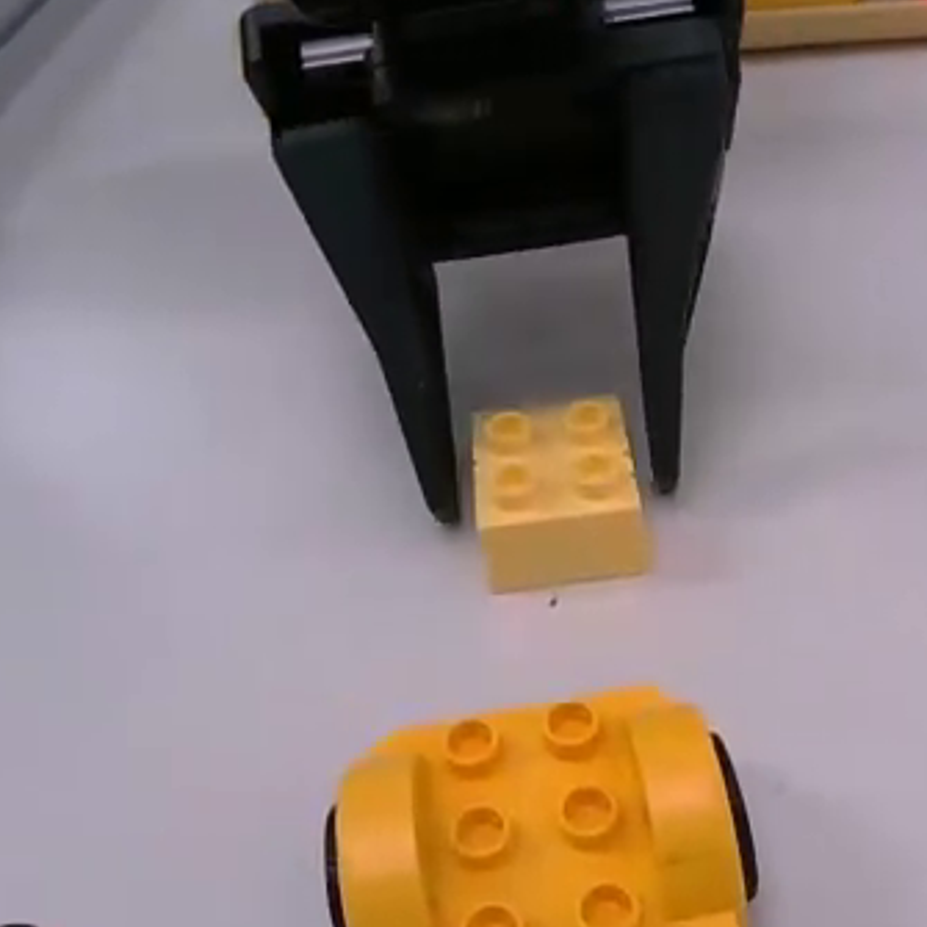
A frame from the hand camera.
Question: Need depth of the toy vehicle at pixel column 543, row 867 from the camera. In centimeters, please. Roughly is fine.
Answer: 16 cm

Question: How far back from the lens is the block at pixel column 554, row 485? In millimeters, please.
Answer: 213 mm

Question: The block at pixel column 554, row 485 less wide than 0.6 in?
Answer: No

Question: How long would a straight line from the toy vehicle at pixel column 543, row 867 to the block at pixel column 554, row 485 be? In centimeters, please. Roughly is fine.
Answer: 8 cm

